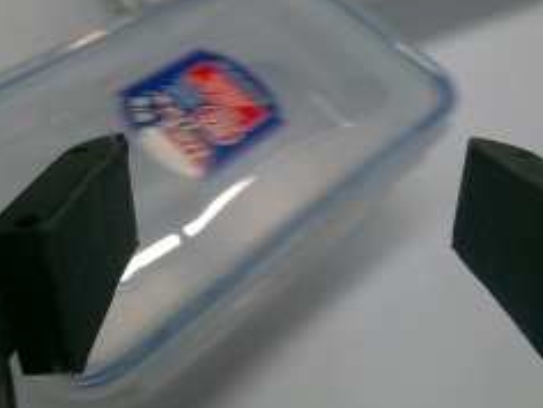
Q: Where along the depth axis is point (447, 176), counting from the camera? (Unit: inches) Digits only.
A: 11
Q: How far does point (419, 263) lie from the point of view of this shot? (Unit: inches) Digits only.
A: 10
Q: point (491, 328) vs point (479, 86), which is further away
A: point (479, 86)
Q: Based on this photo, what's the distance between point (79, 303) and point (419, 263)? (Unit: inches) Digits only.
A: 8
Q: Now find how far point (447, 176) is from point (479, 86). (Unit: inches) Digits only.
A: 3
